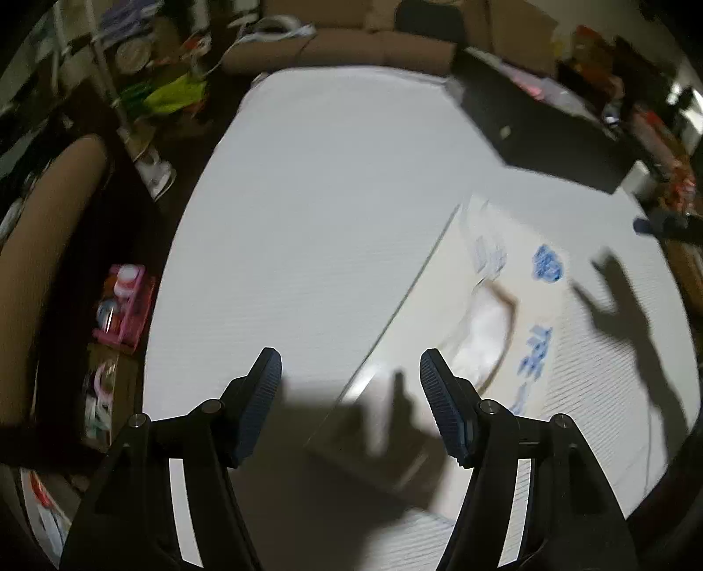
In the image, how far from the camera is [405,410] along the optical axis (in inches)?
6.14

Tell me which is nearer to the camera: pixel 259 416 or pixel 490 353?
pixel 259 416

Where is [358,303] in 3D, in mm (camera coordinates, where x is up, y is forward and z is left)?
(-14, 197, -7)

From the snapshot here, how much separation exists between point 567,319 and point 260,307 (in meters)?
0.272

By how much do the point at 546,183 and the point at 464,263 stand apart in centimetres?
26.4

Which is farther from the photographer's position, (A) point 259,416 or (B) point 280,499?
(B) point 280,499

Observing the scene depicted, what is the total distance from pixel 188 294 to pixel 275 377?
0.138 meters

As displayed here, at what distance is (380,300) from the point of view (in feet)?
0.652

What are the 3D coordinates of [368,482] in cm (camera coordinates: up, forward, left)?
(-12.4, 13.5, -1.2)

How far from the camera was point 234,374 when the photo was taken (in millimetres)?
167

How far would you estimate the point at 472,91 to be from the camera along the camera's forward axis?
1.105 ft

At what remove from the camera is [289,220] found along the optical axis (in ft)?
0.764

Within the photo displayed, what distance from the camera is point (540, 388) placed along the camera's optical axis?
0.151 metres

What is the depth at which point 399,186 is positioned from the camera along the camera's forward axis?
261 millimetres

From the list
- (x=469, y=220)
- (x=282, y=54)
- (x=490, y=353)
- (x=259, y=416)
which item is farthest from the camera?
(x=282, y=54)

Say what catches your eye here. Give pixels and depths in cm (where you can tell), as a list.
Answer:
- brown sofa (351, 52): 69.7 cm
- white table (317, 211): 23.9 cm
- pink basket (125, 302)

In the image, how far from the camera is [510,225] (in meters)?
0.213

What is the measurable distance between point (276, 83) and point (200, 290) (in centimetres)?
43.5
